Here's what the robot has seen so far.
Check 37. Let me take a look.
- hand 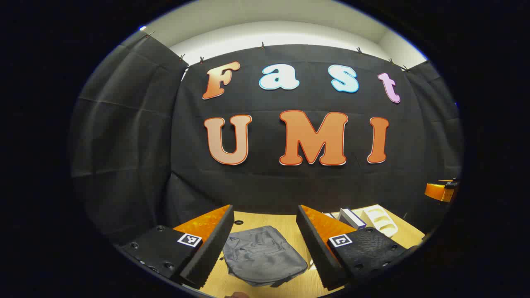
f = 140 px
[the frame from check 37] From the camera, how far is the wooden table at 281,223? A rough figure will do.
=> 69cm
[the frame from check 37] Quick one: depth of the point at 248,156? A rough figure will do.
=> 77cm
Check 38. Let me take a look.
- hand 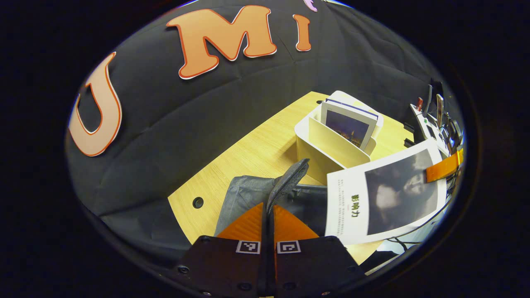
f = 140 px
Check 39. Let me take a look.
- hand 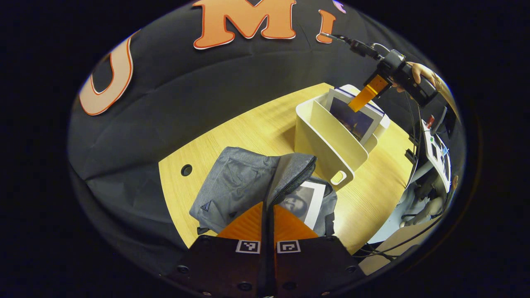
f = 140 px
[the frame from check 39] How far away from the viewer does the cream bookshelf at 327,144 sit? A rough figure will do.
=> 29cm
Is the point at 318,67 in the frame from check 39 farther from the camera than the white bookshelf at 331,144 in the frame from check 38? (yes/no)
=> yes
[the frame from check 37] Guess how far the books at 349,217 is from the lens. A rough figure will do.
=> 36cm
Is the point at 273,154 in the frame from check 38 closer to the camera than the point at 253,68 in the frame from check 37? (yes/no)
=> yes
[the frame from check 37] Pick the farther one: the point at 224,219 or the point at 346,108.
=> the point at 346,108
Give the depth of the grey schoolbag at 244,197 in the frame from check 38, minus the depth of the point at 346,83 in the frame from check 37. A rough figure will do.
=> -19cm
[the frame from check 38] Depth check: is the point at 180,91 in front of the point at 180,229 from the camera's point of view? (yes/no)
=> yes
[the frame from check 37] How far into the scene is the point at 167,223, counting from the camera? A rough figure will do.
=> 74cm
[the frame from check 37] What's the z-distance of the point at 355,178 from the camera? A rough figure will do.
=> 66cm
